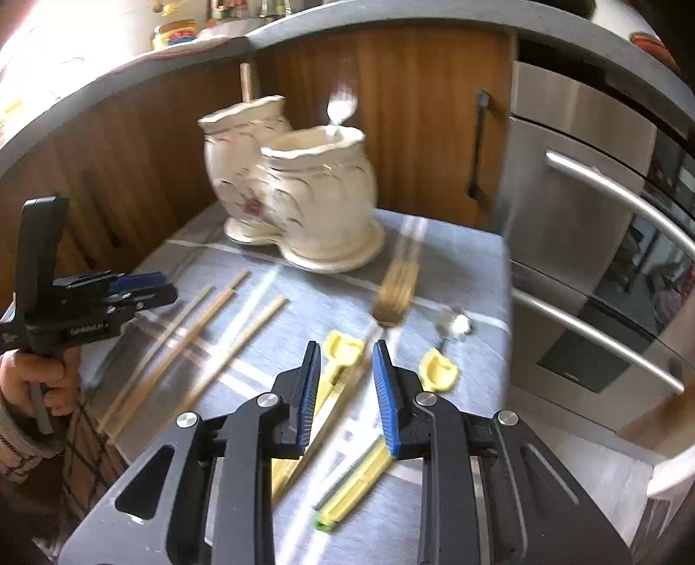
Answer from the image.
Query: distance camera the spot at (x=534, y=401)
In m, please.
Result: approximately 0.486 m
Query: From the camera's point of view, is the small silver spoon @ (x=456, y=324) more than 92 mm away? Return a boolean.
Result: true
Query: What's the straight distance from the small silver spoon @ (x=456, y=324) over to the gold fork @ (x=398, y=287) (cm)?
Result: approximately 6.0 cm
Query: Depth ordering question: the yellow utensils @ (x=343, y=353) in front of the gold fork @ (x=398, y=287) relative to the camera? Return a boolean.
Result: true
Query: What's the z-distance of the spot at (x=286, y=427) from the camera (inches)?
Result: approximately 2.5 in
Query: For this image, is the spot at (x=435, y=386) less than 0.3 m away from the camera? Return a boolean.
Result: true
